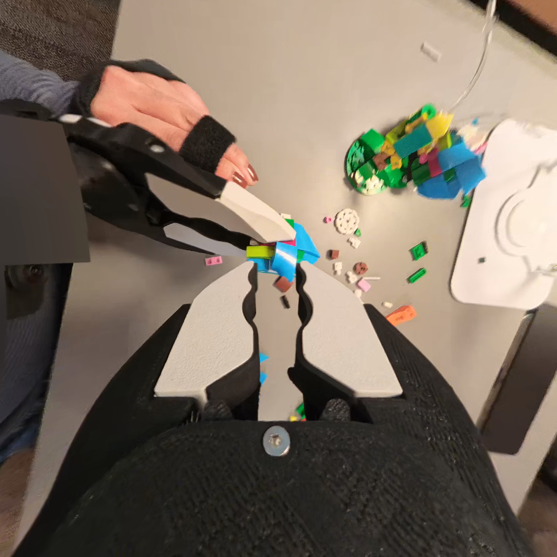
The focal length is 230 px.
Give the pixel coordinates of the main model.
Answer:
(407,156)

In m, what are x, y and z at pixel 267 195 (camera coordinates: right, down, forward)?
(-0.012, -0.091, 0.256)

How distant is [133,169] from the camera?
0.407 ft

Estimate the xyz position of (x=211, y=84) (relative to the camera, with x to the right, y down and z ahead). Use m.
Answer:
(-0.065, -0.189, 0.228)

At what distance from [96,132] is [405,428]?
6.61 inches

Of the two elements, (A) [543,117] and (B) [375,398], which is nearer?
(B) [375,398]

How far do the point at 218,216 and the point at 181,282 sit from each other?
0.14 m

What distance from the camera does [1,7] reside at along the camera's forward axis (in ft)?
2.33

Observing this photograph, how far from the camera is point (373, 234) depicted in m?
0.28

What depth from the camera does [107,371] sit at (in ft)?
0.84

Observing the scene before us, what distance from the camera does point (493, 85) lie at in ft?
0.91

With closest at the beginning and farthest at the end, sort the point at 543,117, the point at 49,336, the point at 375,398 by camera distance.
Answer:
the point at 375,398 → the point at 49,336 → the point at 543,117

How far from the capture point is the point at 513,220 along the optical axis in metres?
0.30

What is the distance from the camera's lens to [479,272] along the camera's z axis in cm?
31.6

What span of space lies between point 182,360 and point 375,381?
5.7 centimetres

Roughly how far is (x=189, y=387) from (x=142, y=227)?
0.15 meters

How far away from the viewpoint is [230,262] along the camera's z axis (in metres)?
0.26

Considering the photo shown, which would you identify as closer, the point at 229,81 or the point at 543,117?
the point at 229,81
